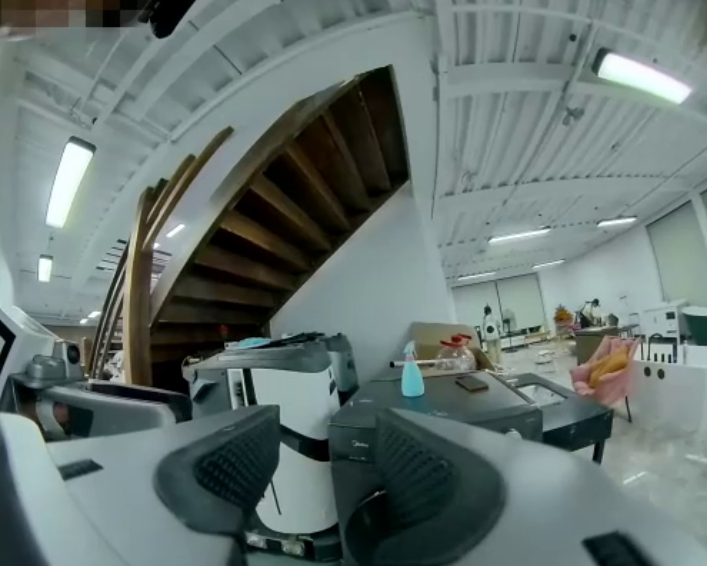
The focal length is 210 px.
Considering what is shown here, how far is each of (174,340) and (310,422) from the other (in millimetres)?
1441

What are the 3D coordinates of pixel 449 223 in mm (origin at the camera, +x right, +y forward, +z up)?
(1693, 3625, 1055)

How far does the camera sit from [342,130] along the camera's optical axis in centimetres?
134.2

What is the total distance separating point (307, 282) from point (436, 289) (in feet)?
4.44

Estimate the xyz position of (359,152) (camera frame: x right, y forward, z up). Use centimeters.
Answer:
(5.9, 156.3, 102.9)

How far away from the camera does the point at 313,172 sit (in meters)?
1.40

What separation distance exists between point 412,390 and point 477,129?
2.24m

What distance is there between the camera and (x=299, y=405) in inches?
29.62

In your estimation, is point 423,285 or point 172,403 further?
point 423,285

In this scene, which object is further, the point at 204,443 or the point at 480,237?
the point at 480,237

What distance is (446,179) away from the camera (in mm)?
2403

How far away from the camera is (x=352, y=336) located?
6.802 feet

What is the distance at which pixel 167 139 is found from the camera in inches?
37.13

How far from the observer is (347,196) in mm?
1882

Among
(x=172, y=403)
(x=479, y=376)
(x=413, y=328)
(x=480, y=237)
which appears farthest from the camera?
(x=480, y=237)

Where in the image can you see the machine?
(446,418)

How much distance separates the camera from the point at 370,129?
1348mm

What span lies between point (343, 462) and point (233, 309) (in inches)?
71.16
